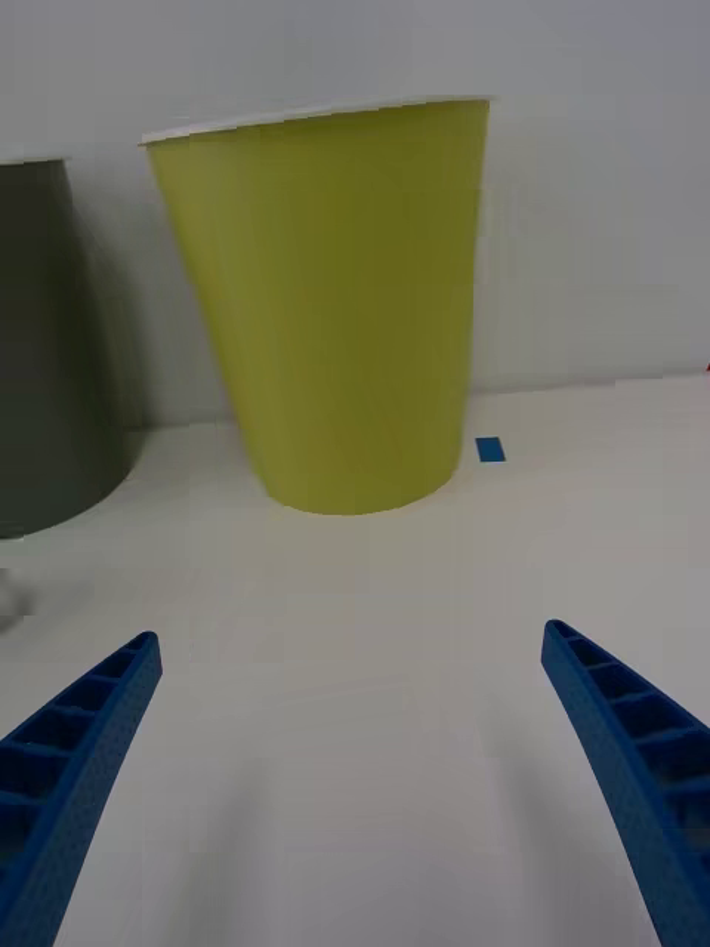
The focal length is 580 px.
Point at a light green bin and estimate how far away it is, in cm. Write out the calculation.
Position in the image: (336, 293)
Edge pixels: (315, 114), (350, 512)
Span in pixels = √((350 − 315)² + (512 − 114)²) = 400 px
True span ≈ 22.6 cm
Distance from the camera = focal length × true span / span in pixels = 580 × 22.6 / 400 = 32.8 cm
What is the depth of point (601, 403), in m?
0.490
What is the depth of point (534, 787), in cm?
21.7
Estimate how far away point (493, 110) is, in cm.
41.9
